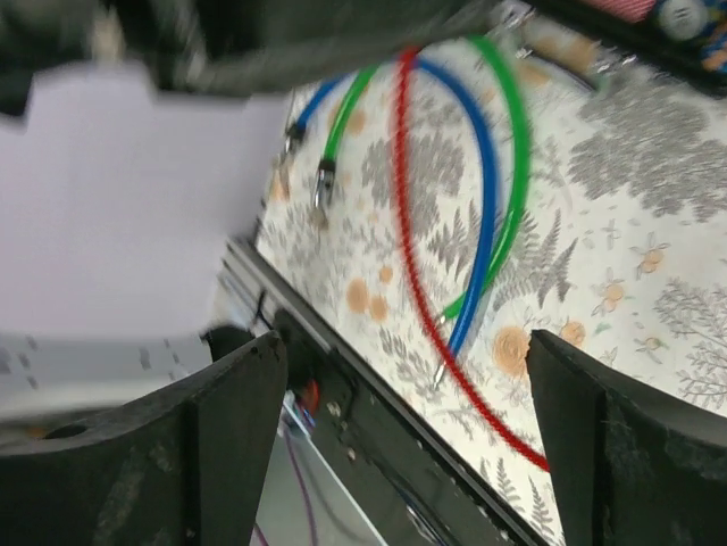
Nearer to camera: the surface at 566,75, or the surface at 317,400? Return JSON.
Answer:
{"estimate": "surface at 566,75"}
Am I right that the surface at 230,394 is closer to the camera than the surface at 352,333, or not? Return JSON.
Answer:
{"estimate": true}
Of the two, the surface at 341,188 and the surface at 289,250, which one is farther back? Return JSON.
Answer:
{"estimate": "surface at 289,250"}
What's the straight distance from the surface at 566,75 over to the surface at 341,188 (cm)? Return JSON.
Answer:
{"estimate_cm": 30.2}
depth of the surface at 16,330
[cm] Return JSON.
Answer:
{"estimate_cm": 73.4}
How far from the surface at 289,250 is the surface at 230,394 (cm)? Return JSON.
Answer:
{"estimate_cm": 59.2}
